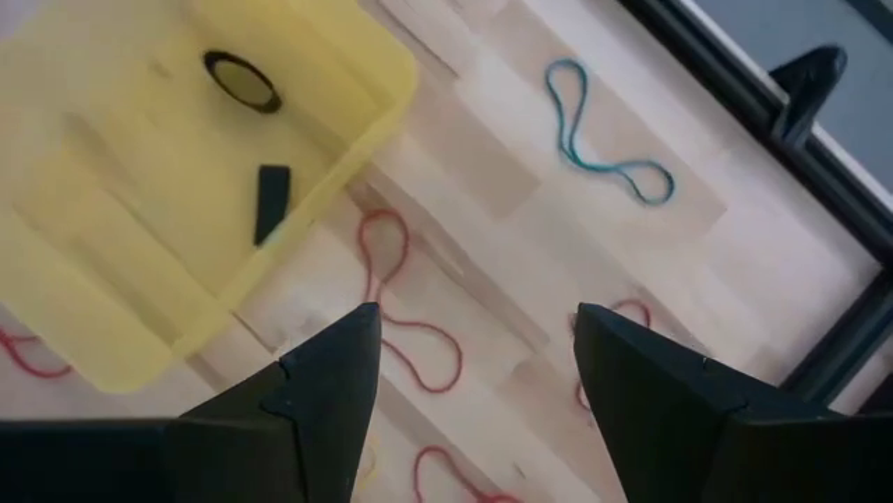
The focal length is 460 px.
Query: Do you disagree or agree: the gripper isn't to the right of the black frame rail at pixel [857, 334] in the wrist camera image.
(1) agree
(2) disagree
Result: 1
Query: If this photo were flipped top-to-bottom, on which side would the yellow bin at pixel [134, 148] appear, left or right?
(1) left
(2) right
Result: 1
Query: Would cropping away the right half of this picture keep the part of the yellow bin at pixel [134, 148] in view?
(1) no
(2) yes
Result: 2
